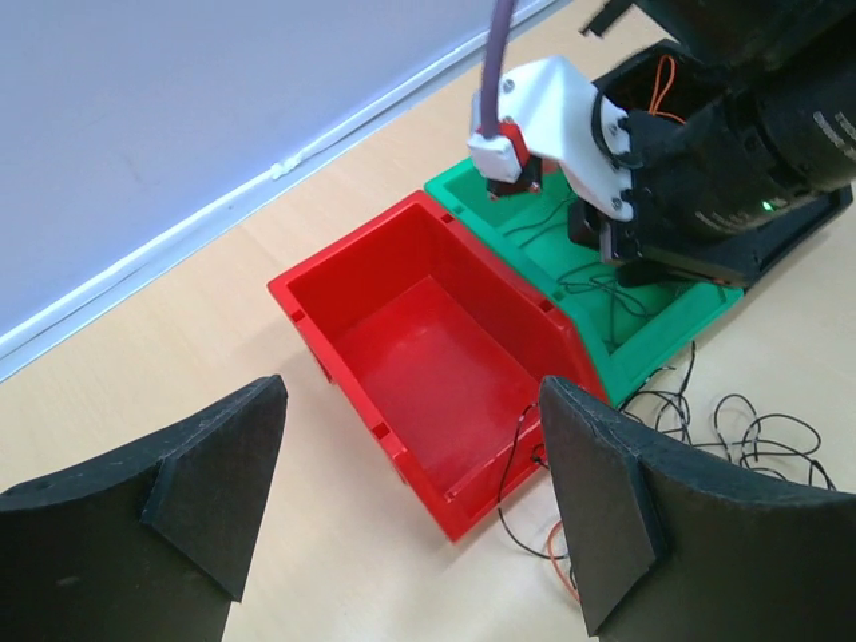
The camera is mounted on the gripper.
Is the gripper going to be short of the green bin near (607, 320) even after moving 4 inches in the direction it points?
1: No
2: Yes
2
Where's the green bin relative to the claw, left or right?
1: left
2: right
2
